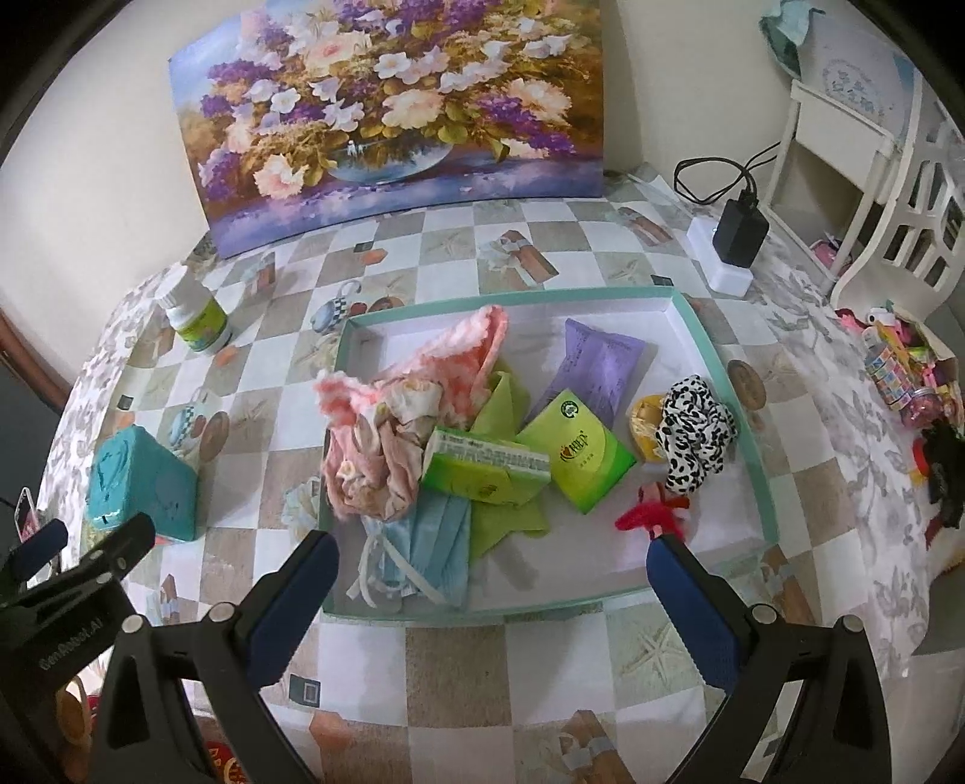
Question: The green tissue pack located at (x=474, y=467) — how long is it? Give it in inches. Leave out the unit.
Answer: 2.6

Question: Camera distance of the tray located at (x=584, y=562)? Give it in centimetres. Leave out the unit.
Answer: 21.6

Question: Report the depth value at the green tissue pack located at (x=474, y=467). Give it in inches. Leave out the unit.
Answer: 7.2

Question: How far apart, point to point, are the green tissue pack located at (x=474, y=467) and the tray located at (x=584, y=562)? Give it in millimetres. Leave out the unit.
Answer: 99

